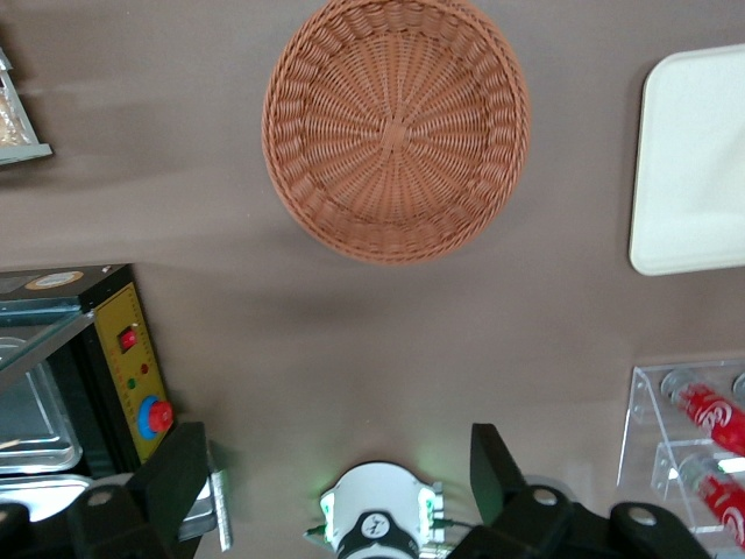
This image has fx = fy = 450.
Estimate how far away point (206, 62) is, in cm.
51.7
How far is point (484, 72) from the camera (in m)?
0.49
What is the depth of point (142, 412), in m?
0.60
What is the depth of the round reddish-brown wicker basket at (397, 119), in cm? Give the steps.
True span: about 28.6 cm
Edges: (263, 132), (527, 132)
Span in the image = 527 - 263 = 264 px
Distance = focal length * true span / span in the image = 450 * 28.6 / 264 = 48.8 cm
